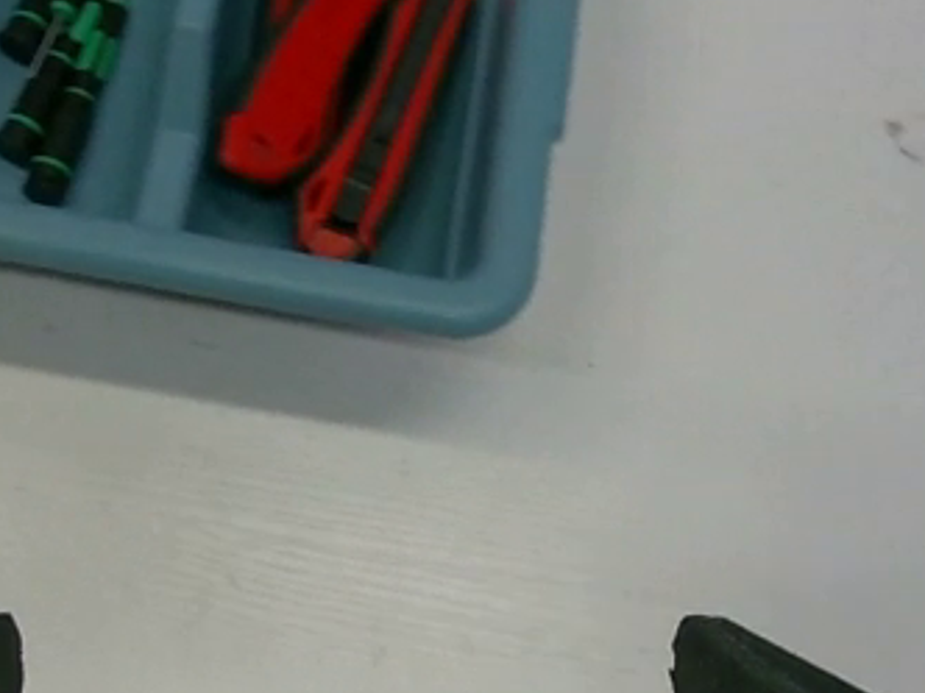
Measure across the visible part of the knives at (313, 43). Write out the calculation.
True size ~ 3.1 cm
Edges: (281, 24), (350, 65)
Size in pixels = sqrt((350 - 281)**2 + (65 - 24)**2) = 80 px
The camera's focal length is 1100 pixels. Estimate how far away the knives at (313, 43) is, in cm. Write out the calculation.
Depth = focal length * true size / size in pixels = 1100 * 3.1 / 80 = 42.6 cm
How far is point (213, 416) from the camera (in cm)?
44.4
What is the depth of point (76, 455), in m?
0.43
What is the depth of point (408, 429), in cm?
45.1
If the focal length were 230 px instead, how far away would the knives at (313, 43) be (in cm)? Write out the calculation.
Depth = focal length * true size / size in pixels = 230 * 3.1 / 80 = 8.9 cm
